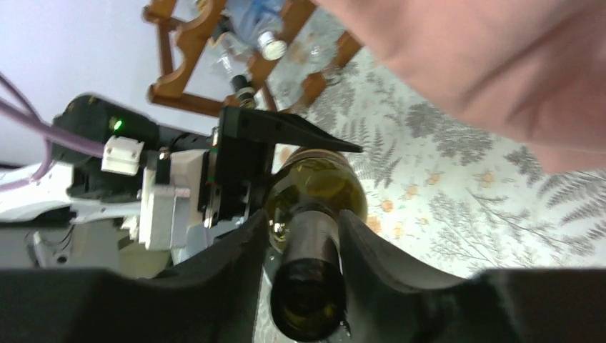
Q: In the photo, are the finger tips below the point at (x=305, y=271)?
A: no
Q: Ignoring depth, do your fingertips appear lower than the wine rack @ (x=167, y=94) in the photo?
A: yes
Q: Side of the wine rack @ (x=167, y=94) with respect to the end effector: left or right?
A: left
